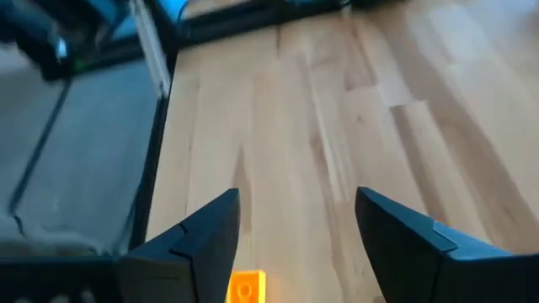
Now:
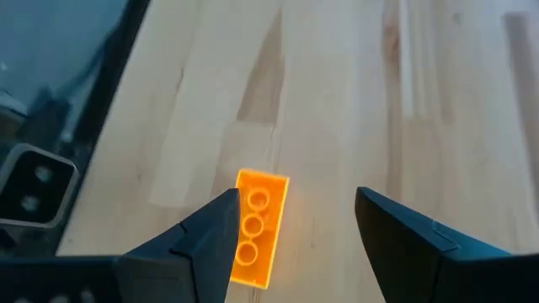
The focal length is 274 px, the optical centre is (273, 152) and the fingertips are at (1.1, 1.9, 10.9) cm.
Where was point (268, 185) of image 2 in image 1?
[249, 279]
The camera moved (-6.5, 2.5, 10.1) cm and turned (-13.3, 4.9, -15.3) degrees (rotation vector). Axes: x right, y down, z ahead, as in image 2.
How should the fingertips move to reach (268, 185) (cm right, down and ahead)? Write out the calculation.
In image 1: (249, 279)
Lens distortion: small
Without the rotation = (249, 279) rotated by (13.3, -4.9, 15.3) degrees = (205, 197)
Shift in x = 205 - 268 = -63 px
Pixels from centre = 205 - 273 = -68 px
Depth = (focal length * move right - pixels from centre * move ahead) / shift = (274 * (-6.5) - (-68) * 10.1) / (-63) = (-1781 - (-686.8)) / (-63) = -1094.2 / (-63) = 17.4 cm
Right of the camera = (x - centre x) * depth / focal length = (268 - 273) * 17.4 / 274 = -0.3 cm
Down from the camera = (y - centre y) * depth / focal length = (185 - 152) * 17.4 / 274 = 2.1 cm
From the fingertips = (right, down, depth) - fingertips = (-0.3, 2.1, 17.4) - (1.1, 1.9, 10.9) = (-1.4, 0.2, 6.5) cm
Would the fingertips close on that exact spot? no
